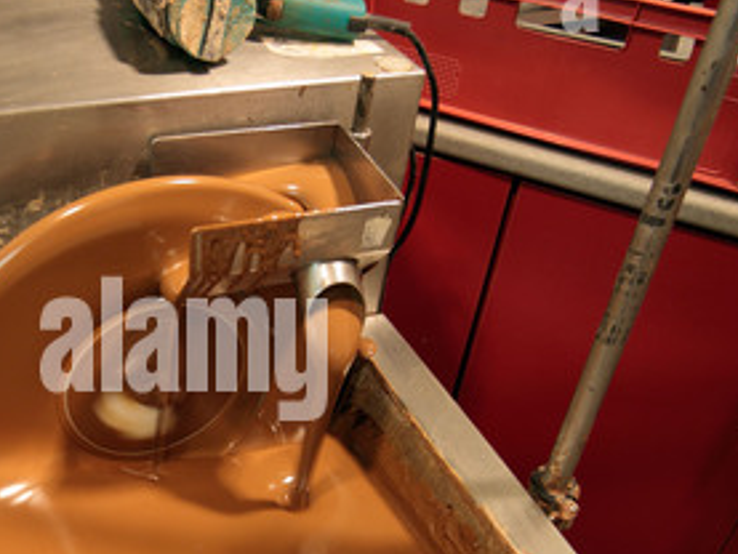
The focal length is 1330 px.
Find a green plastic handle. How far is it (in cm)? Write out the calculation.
Pixel: (305, 9)
Endpoints: (259, 1), (363, 14)
Apparent size = √((363 - 259)² + (14 - 1)²) = 105 px
Physical size ≈ 10.6 cm
Depth = focal length · physical size / apparent size = 1330 · 10.6 / 105 = 134.3 cm
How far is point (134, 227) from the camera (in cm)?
125.4
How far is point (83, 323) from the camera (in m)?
1.292
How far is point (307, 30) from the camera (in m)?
1.365
